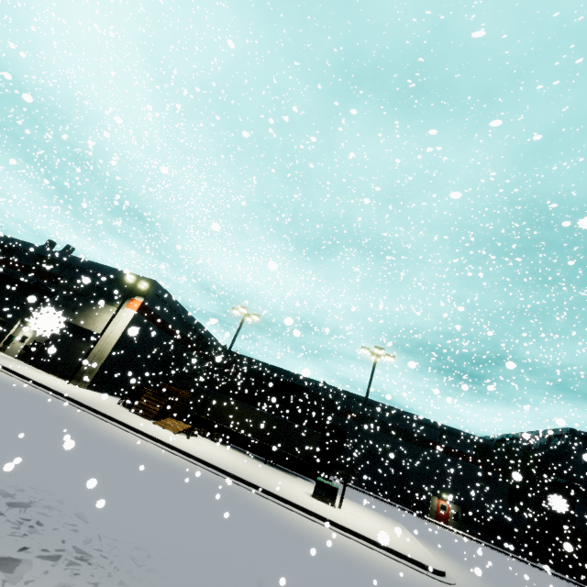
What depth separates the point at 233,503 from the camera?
11062 millimetres

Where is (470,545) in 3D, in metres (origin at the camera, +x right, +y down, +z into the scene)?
(16.73, 23.74, 27.67)

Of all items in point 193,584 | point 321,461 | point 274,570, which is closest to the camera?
point 193,584

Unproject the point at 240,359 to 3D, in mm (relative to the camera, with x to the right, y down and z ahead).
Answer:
(-8434, 10488, 46938)

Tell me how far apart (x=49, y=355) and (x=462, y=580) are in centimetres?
3380

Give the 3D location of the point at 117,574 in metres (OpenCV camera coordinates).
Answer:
(-2.88, 4.60, 4.80)

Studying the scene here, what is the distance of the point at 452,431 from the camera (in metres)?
38.8

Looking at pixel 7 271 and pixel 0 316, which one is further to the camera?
pixel 7 271

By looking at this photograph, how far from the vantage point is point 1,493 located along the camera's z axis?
5715mm

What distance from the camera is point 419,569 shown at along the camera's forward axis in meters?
12.1

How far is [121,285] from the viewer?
1152 inches

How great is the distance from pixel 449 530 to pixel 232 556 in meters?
37.2

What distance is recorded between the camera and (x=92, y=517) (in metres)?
6.17

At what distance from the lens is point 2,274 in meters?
30.2

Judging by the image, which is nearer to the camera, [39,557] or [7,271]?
[39,557]

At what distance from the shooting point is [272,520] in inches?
429

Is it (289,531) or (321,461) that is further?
(321,461)

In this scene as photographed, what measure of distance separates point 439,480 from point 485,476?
5468 millimetres

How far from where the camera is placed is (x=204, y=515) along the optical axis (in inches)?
343

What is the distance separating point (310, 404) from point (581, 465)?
33.8 meters

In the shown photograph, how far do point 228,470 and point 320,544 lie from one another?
21.3 feet

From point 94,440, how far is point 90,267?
24.5 metres

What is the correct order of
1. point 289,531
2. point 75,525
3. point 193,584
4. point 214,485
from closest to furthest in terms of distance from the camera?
point 193,584
point 75,525
point 289,531
point 214,485
